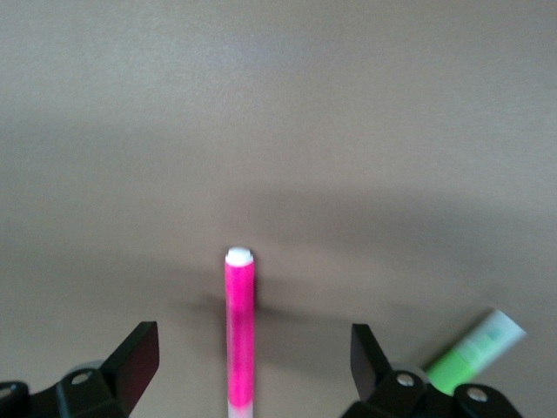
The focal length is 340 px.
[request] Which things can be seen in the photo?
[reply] A pink and white marker-like stick, a green and white marker-like stick, two black gripper jaws and a plain greyish surface are in view.
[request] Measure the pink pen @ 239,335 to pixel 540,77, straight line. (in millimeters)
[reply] 207
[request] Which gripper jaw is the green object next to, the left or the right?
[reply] The green object is next to the right gripper jaw.
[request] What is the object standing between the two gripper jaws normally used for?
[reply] It looks like a marker or highlighter, which is normally used for writing, coloring or highlighting.
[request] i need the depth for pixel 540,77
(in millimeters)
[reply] 165
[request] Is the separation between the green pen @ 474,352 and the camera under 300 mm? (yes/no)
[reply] Yes
